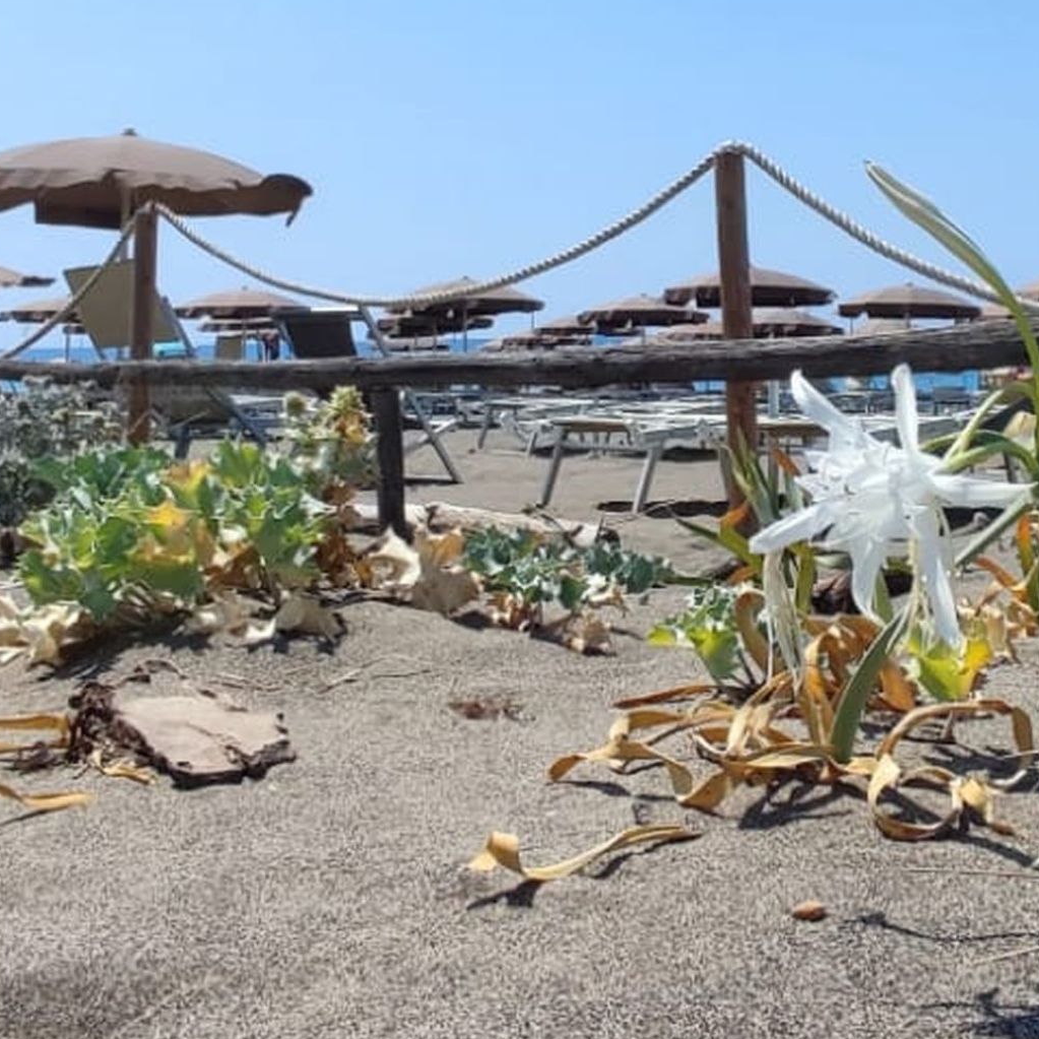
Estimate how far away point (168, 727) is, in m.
2.314
